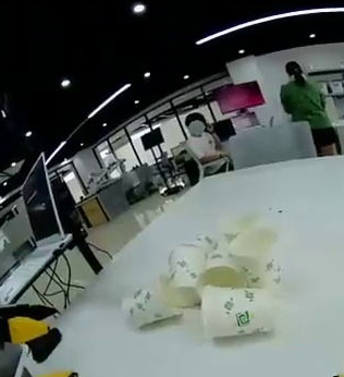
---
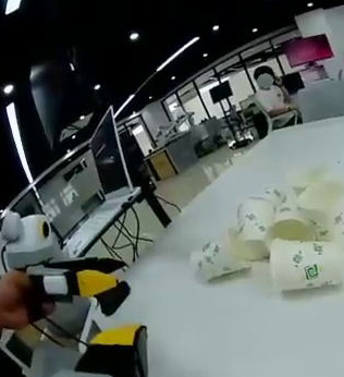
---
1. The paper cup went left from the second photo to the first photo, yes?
Yes.
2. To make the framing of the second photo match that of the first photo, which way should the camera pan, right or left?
Right.
